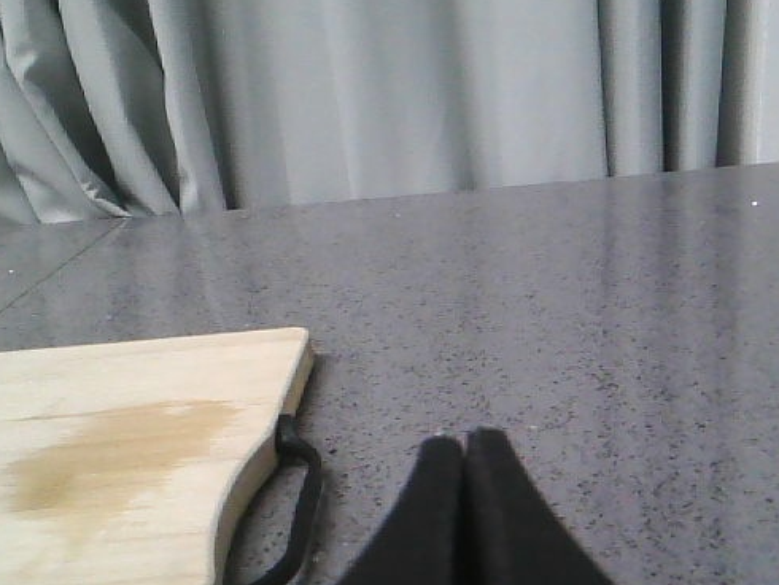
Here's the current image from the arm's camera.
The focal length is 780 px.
1. how much to nudge the hand left or right for the board at [112, 461]
Give it in centimeters. Count right as positive.
-13.0
2. 30 centimetres forward along the gripper axis — would that still leave it short of the board at [112, 461]?
no
